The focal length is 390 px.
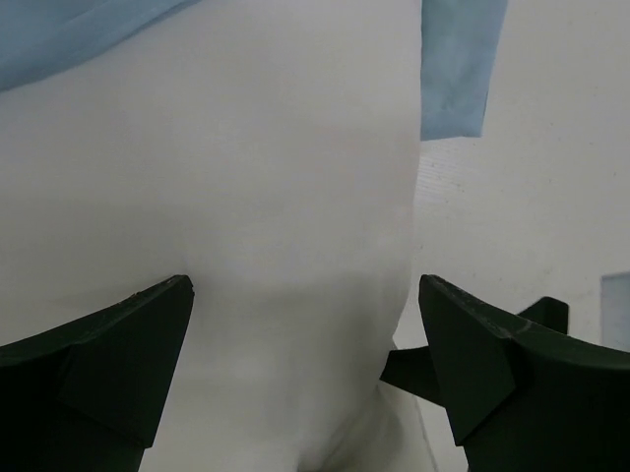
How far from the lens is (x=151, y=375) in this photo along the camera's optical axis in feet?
0.384

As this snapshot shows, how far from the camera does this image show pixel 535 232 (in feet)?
1.318

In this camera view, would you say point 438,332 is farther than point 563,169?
No

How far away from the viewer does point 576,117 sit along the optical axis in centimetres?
39.8

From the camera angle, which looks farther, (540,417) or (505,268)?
(505,268)

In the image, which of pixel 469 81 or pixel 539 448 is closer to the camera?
pixel 539 448

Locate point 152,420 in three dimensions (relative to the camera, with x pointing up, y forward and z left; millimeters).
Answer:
(-56, 119, 51)

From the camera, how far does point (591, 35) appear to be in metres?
0.392

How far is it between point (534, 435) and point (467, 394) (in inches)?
1.24

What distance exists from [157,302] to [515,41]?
411 millimetres

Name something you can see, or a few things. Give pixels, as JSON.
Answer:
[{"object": "pillowcase", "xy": [458, 69]}, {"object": "pillow", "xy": [246, 197]}]

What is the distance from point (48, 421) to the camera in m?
0.073

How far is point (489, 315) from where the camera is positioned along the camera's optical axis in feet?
0.326

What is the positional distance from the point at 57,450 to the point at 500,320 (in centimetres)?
10.2

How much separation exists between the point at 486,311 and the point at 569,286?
0.395m

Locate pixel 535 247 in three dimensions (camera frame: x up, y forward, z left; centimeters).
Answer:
(-0.6, 40.4, -23.1)

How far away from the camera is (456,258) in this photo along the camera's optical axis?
383 millimetres

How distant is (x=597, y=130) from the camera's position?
1.332ft
